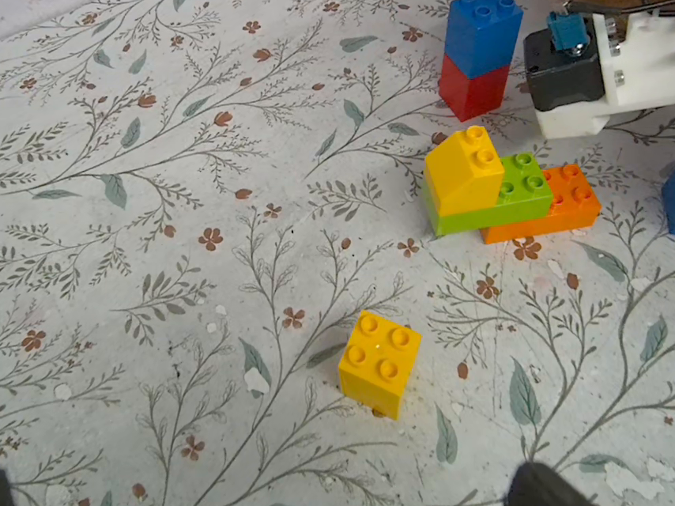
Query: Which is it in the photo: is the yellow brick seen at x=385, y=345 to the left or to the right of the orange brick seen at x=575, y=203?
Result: Left
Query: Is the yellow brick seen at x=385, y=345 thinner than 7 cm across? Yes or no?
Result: Yes
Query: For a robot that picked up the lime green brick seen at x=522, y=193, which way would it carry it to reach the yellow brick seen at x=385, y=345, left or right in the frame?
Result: Left
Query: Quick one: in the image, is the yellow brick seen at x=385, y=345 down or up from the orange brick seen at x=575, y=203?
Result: Down
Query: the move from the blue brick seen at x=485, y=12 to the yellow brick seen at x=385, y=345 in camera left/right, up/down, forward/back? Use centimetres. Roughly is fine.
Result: Left: 8 cm, down: 17 cm, back: 6 cm
